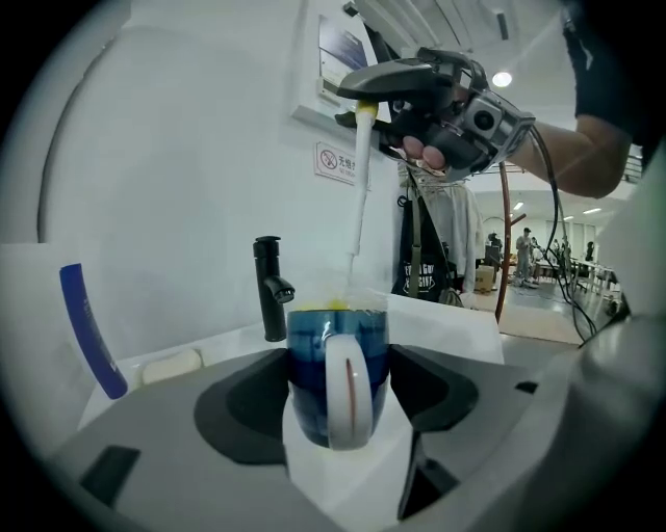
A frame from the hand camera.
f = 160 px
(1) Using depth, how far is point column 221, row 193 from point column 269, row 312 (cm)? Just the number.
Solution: 25.7
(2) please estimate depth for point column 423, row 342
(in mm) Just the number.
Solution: 246
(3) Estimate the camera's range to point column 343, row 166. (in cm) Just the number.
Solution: 46.6
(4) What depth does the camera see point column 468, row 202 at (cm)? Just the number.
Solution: 87.2
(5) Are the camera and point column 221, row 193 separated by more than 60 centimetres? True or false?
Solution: false
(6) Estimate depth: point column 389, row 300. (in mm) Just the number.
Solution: 438
